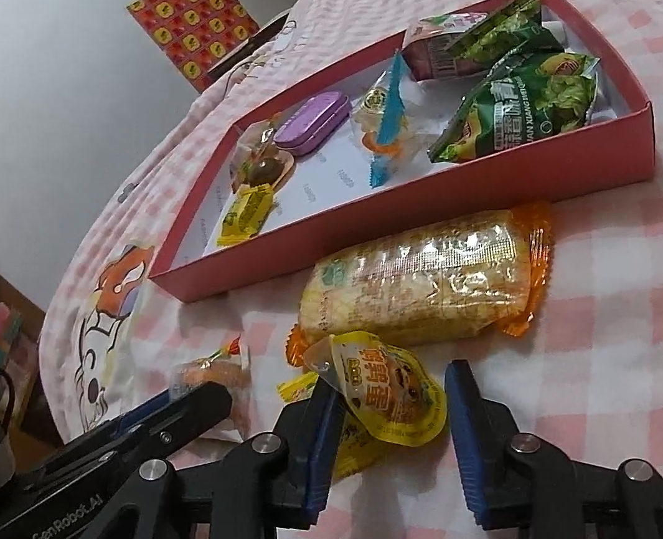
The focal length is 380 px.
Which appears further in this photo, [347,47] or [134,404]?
[347,47]

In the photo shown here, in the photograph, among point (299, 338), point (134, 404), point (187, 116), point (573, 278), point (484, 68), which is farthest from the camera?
point (187, 116)

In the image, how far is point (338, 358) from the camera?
0.10 metres

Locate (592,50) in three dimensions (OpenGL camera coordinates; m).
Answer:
(0.117, 0.106, -0.127)

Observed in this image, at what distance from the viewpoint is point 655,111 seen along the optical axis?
0.11 m

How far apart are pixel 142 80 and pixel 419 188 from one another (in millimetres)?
2094

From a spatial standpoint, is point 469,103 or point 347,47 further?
point 347,47

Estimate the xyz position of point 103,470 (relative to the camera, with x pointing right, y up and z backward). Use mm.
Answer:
(-74, -60, -91)

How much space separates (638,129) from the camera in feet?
0.28

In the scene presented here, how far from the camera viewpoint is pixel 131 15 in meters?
1.57

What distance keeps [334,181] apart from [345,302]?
3.99 inches

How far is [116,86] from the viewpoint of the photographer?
1.55m

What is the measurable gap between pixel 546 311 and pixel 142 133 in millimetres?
2014

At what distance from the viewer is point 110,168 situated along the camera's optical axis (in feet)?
5.07

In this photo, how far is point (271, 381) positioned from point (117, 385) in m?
0.18

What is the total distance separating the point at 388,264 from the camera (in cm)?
13.5

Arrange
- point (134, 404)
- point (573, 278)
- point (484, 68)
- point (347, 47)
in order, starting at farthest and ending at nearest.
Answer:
point (347, 47) > point (134, 404) > point (484, 68) > point (573, 278)

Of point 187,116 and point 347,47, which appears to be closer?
point 347,47

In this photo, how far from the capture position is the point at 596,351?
0.292ft

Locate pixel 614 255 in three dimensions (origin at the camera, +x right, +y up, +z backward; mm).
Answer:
(89, 5, -98)

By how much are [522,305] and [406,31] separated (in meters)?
0.22

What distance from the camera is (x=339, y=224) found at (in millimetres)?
148

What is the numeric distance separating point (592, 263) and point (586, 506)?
78mm
